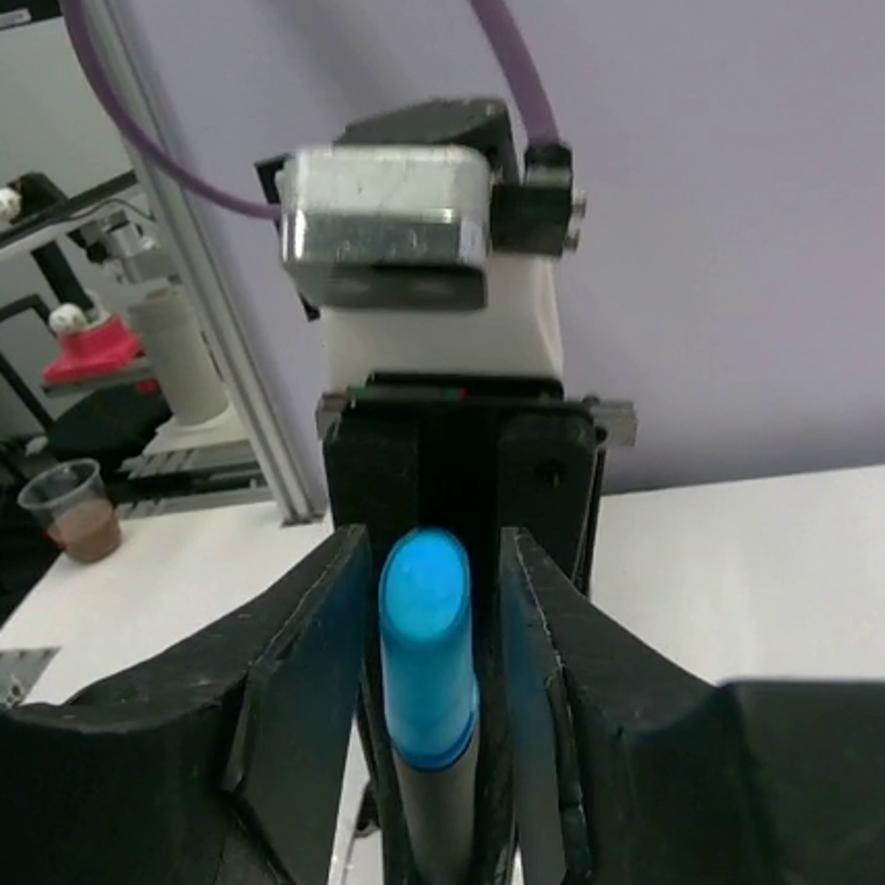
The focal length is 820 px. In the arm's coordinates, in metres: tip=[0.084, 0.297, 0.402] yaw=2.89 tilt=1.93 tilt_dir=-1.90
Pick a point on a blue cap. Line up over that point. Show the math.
Blue cap: at (424, 582)
Where the gripper would land: (430, 544)
Gap right in the picture ≈ 0.001 m
Gap up in the picture ≈ -0.014 m
Picture right, in the arm's axes = (cos(yaw), sin(yaw)) = (cos(2.89), sin(2.89)) = (-0.969, 0.249)
Picture up, in the arm's axes = (-sin(yaw), cos(yaw)) = (-0.249, -0.969)
Move = gap right × picture right + gap up × picture up = 0.001 × (-0.969, 0.249) + (-0.014) × (-0.249, -0.969) = (0.003, 0.014) m
Goal = tip + move = (0.084, 0.297) + (0.003, 0.014) = (0.087, 0.311) m
Length of the move = √(0.003² + 0.014²) = 0.014 m
Lined up before moving (within 0.02 m)? 0.014 < 0.02, so yes
